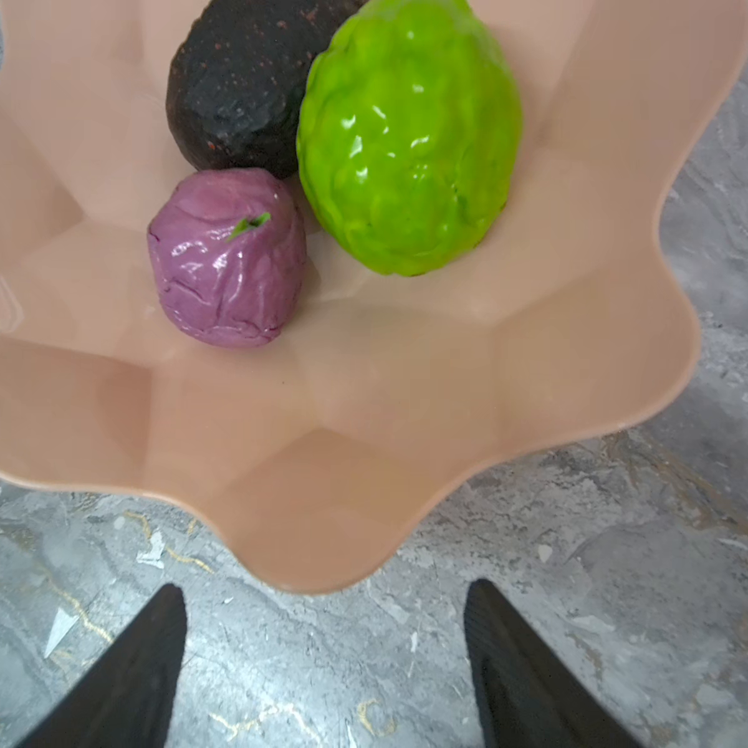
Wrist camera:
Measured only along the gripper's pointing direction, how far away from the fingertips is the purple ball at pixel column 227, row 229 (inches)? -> approx. 2.7 in
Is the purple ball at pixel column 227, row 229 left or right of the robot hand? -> left
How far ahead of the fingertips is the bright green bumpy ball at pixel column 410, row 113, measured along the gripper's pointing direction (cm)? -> approx. 6.4 cm
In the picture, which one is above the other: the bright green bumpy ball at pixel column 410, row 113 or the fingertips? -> the bright green bumpy ball at pixel column 410, row 113
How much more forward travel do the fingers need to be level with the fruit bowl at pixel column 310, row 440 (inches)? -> approx. 2.1 in
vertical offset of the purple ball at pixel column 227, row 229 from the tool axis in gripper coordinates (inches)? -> up by 2.6 in
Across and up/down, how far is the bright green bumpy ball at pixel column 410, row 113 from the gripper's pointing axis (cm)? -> right by 2.5 cm, then up by 9.4 cm
